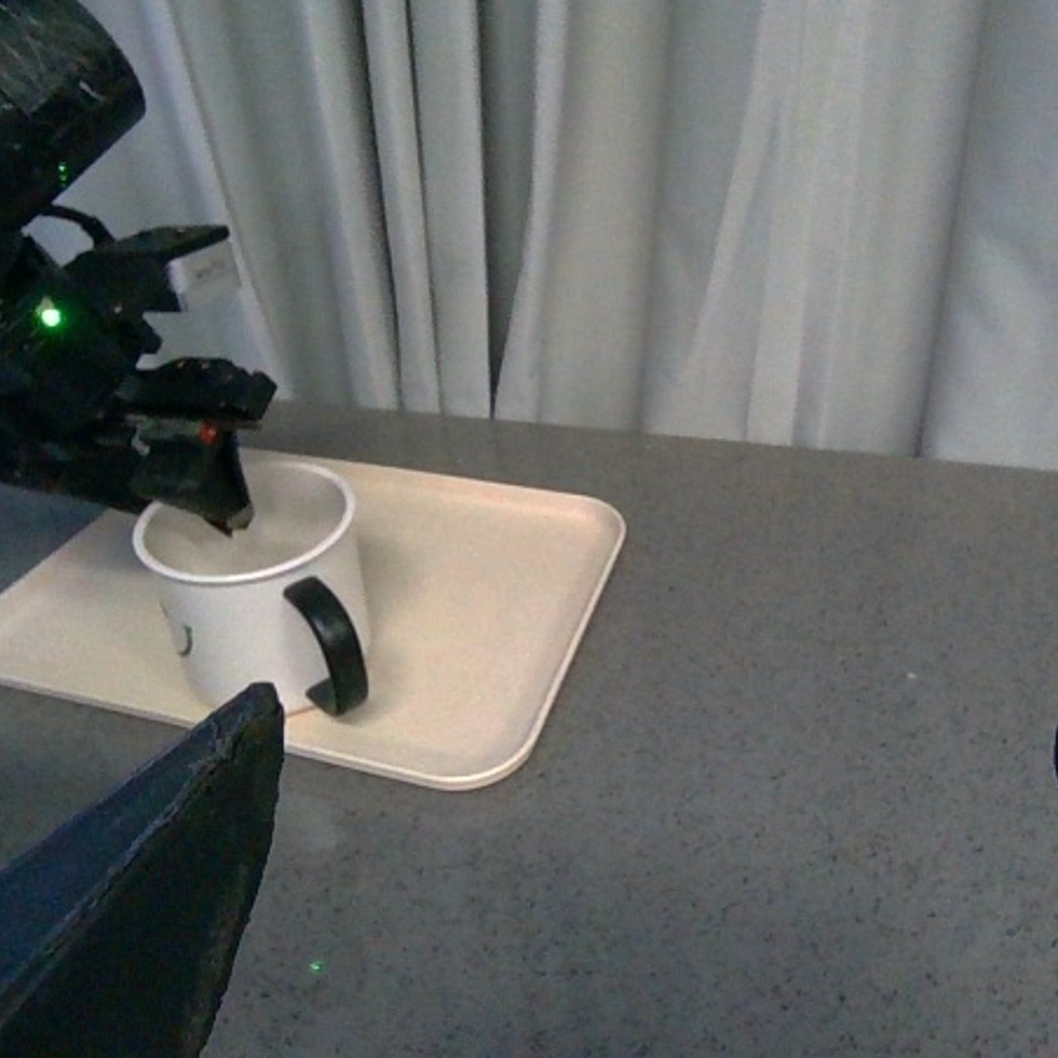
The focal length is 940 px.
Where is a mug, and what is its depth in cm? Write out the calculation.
Location: (261, 601)
Endpoints: (162, 603), (362, 581)
Size in the image = sqrt((362 - 162)**2 + (603 - 581)**2) = 201 px
Physical size ~ 8.4 cm
Depth = focal length * physical size / size in the image = 940 * 8.4 / 201 = 39.3 cm
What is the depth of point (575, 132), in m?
0.549
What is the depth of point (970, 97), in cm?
49.9
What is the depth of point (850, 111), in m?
0.504
